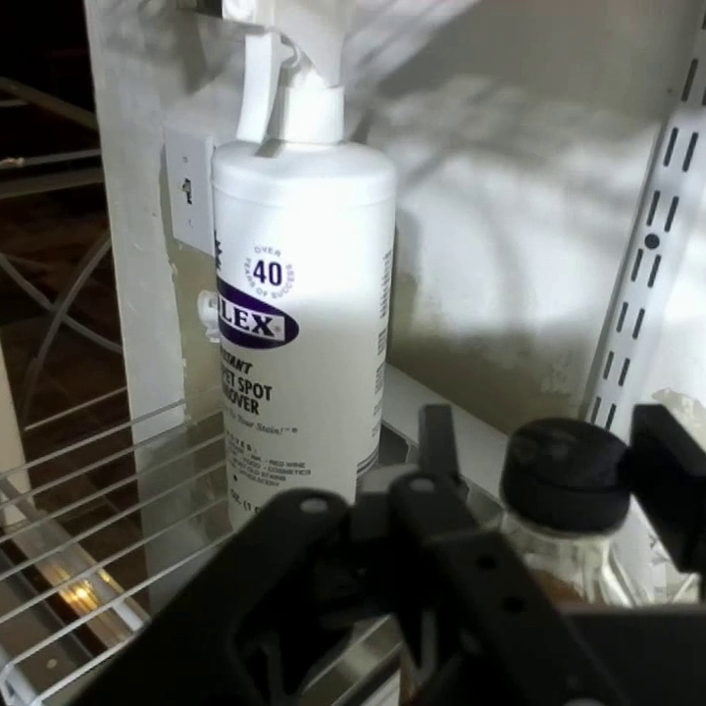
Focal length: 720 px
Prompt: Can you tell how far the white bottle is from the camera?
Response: ~0.277 m

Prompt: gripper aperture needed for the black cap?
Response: ~0.026 m

